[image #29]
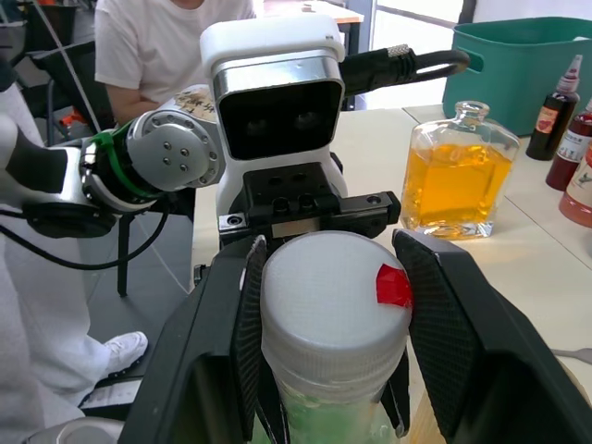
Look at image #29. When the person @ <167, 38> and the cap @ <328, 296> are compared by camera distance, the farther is the person.
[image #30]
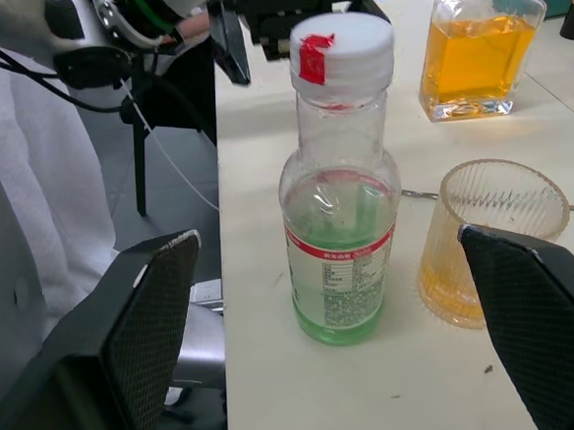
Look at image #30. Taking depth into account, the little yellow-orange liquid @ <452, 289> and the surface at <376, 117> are 141 mm apart.
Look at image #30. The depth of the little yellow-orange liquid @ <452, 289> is 240 mm.
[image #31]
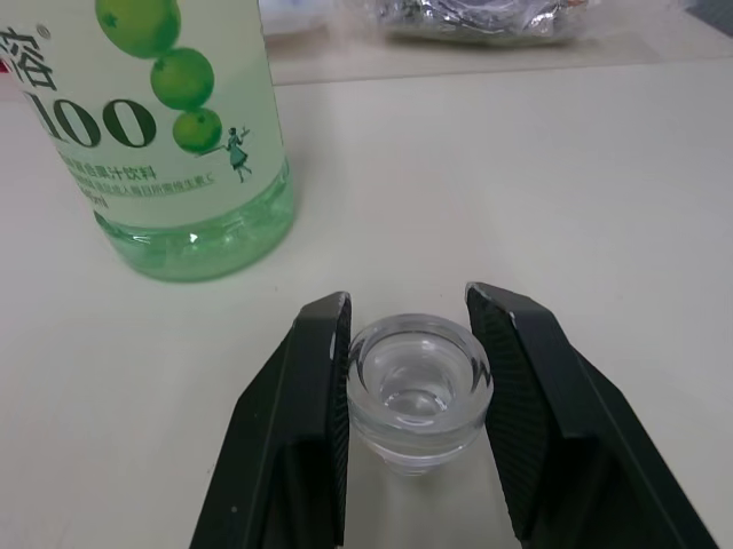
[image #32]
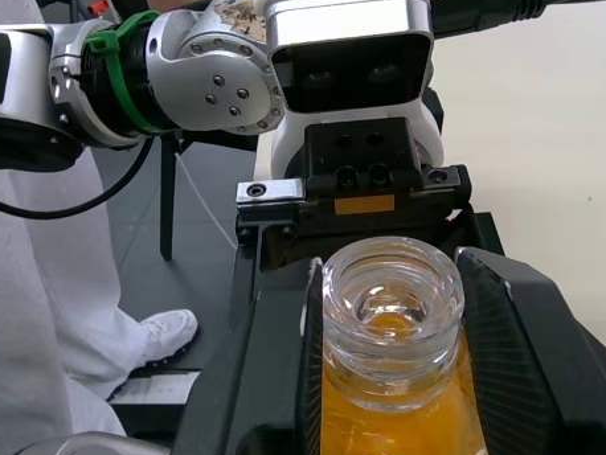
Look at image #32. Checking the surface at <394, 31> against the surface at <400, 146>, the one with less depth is the surface at <394, 31>.
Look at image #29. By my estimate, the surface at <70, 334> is 875 mm from the camera.
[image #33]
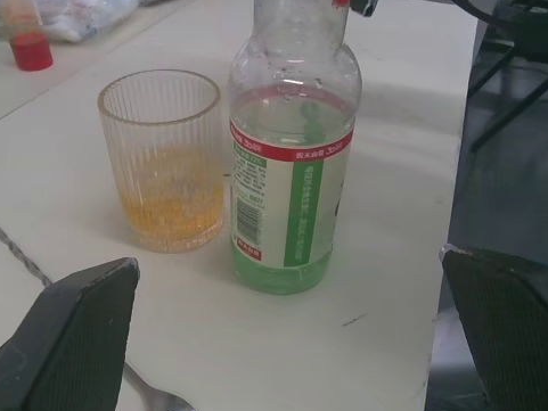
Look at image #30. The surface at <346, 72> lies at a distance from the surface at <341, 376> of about 188 mm.
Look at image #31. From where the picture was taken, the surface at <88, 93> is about 98 mm away.
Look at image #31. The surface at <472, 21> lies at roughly 233 mm from the camera.
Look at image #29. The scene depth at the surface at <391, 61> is 151 mm.
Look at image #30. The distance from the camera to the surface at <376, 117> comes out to 151 mm.
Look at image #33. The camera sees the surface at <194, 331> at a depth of 234 mm.
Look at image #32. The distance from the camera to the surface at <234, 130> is 259 mm.
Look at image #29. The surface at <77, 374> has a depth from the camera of 912 mm.
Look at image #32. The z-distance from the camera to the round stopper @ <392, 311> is 97 mm.
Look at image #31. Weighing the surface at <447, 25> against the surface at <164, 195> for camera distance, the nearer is the surface at <164, 195>.
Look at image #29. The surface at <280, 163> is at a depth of 152 mm.
